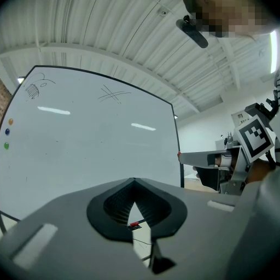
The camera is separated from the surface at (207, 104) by 101.3 in.
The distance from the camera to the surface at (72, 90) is 12.6 in.
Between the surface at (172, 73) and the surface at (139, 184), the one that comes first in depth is the surface at (139, 184).
